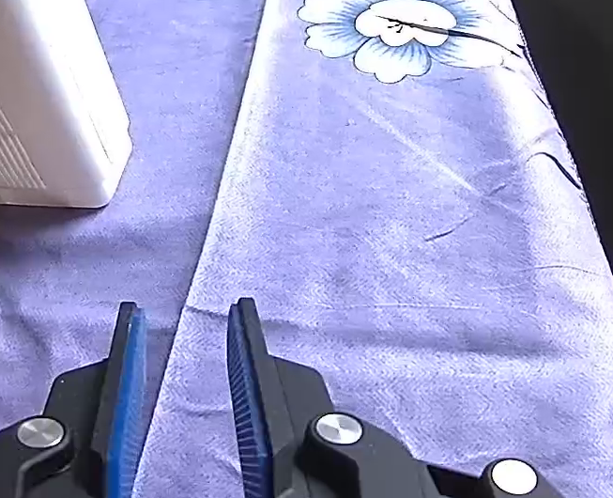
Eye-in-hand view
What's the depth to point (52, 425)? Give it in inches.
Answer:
3.1 in
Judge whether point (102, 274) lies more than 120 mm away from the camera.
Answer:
yes
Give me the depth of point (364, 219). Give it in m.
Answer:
0.267 m
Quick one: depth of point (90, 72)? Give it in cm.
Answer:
24.4 cm
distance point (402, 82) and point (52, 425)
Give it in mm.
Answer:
290 mm
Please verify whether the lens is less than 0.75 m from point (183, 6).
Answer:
yes
